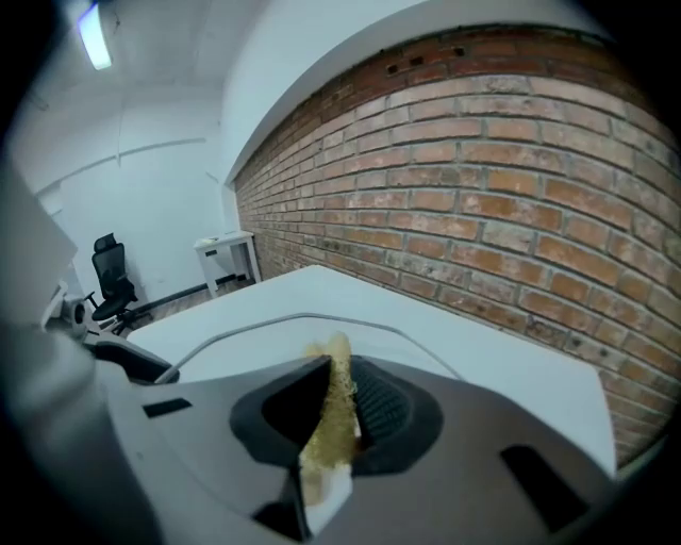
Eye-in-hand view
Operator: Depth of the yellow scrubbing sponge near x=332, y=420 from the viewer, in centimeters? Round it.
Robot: about 8 cm
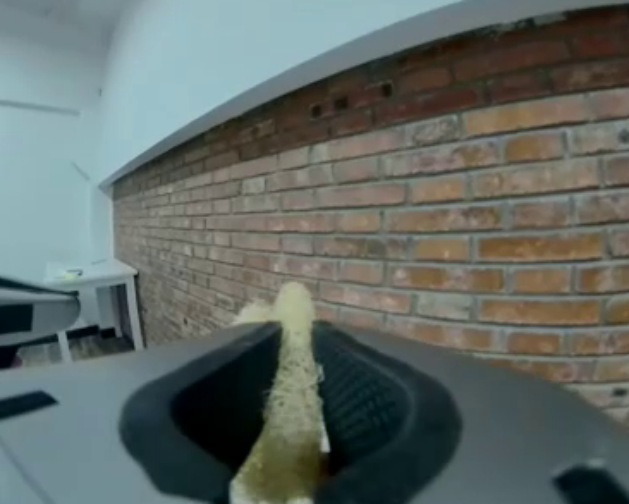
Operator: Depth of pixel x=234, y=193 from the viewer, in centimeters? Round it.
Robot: about 83 cm
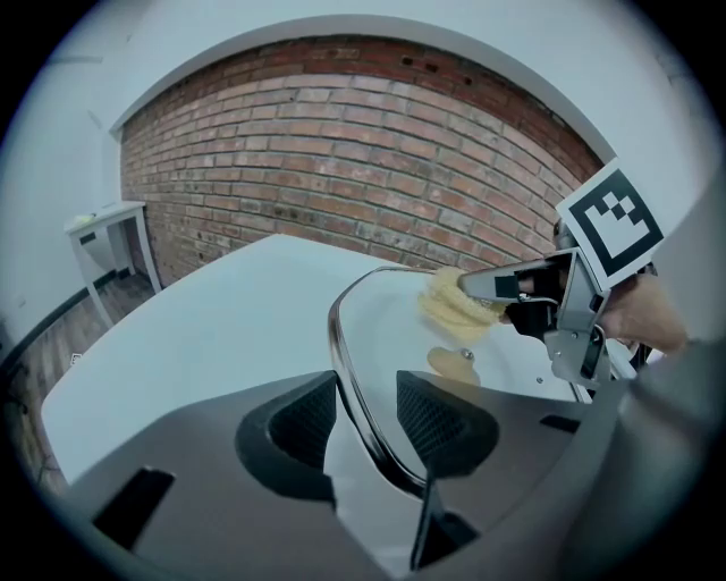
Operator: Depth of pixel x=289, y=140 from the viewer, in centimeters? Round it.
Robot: about 42 cm
